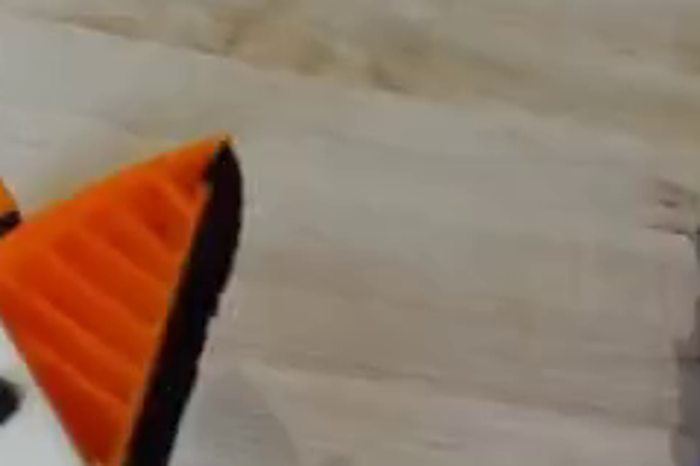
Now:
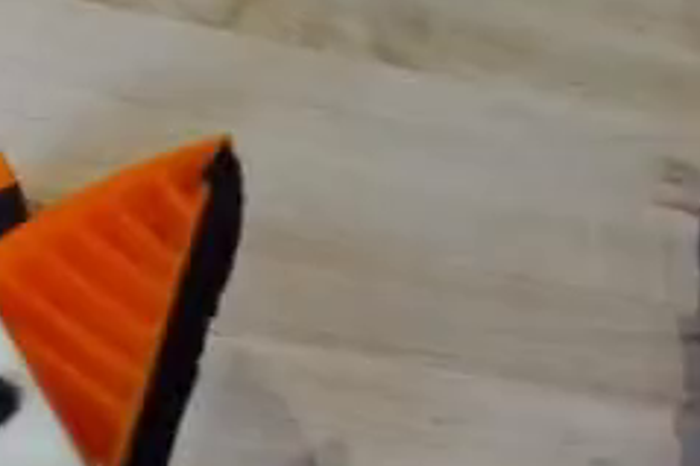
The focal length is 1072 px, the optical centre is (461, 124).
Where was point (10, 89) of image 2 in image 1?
[8, 116]
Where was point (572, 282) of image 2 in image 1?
[568, 306]
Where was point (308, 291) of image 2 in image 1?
[306, 316]
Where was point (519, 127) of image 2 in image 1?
[515, 151]
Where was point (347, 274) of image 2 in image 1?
[344, 298]
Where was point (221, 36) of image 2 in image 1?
[218, 62]
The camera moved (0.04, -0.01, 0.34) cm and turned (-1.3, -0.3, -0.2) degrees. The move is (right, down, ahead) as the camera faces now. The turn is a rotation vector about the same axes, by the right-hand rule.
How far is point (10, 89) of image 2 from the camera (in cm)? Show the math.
Same point in image 1: (8, 116)
Lens distortion: small
With the camera's turn undone = (8, 116) rotated by (1.3, 0.3, 0.2) degrees = (14, 90)
Disparity in x = 14 - 10 = 4 px, too small to triangulate
Depth by eye ~ 45.1 cm
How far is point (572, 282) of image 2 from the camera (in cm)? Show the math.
Same point in image 1: (568, 306)
Lens distortion: small
With the camera's turn undone = (568, 306) rotated by (1.3, 0.3, 0.2) degrees = (573, 282)
Disparity in x = 573 - 572 = 1 px, too small to triangulate
Depth by eye ~ 45.9 cm
